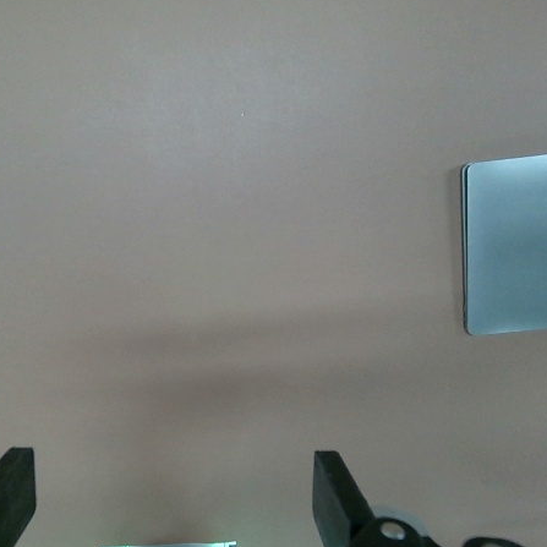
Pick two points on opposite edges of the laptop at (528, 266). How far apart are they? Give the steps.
True size ≈ 20.8 cm
Endpoints: (527, 157), (530, 329)
Size in pixels = √((530 − 527)² + (329 − 157)²) = 172 px
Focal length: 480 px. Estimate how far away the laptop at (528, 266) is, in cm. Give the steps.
Depth = focal length × true size / size in pixels = 480 × 20.8 / 172 = 58.0 cm
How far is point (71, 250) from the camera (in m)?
0.596
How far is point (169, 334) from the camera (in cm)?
60.8
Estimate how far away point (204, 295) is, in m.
0.597
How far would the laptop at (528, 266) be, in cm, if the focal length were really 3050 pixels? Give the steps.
Depth = focal length × true size / size in pixels = 3050 × 20.8 / 172 = 368.8 cm
